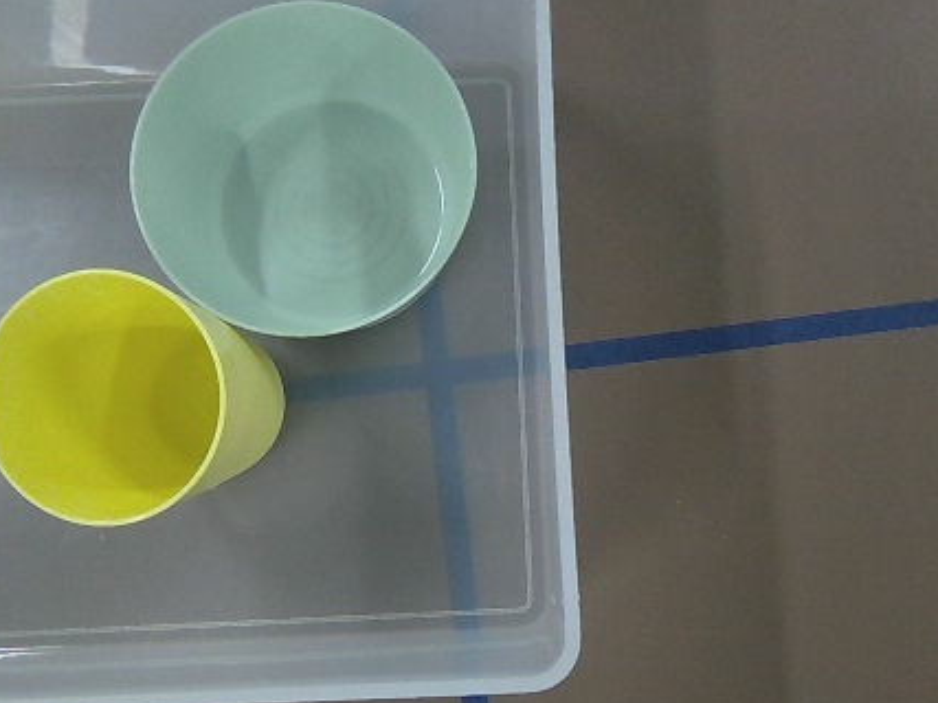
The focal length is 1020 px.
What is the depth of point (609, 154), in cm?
40.2
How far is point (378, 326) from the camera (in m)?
0.40
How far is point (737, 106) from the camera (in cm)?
40.4
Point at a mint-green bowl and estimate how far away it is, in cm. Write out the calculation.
Location: (304, 159)
Endpoints: (303, 3), (303, 335)
Size in pixels = 335 - 3 = 332 px
True size ≈ 11.8 cm
Depth = focal length · true size / size in pixels = 1020 · 11.8 / 332 = 36.3 cm
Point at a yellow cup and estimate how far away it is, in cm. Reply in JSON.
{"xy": [124, 400], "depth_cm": 37.4}
